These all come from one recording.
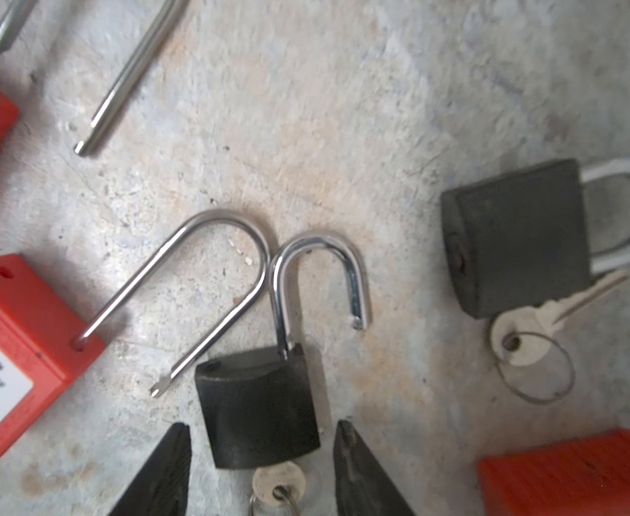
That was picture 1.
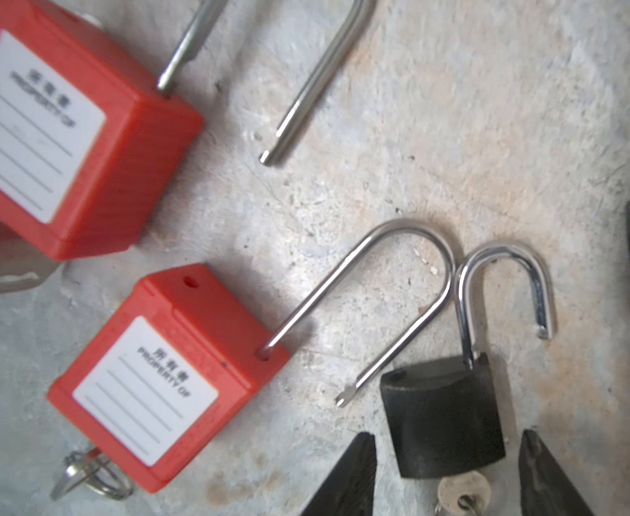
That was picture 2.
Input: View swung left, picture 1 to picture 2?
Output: yes
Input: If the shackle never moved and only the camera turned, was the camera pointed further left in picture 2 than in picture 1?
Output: yes
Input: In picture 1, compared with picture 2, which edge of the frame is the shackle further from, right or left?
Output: right
